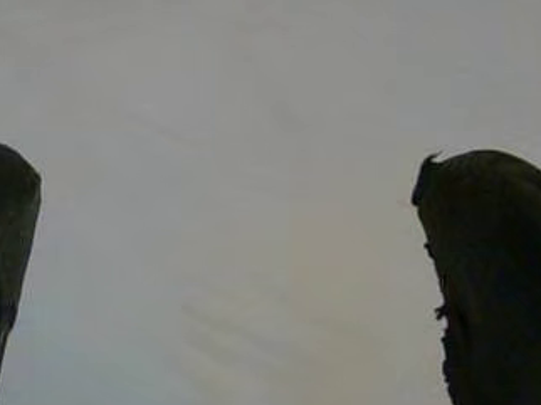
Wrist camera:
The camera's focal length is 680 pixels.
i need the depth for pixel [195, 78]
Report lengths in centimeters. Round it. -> Around 36cm.
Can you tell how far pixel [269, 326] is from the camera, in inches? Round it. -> Close to 10in.
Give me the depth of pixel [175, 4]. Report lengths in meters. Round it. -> About 0.40m from the camera.
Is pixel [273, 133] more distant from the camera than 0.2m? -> yes
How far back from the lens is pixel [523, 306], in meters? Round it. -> 0.08m from the camera.
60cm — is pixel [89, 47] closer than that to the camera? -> yes
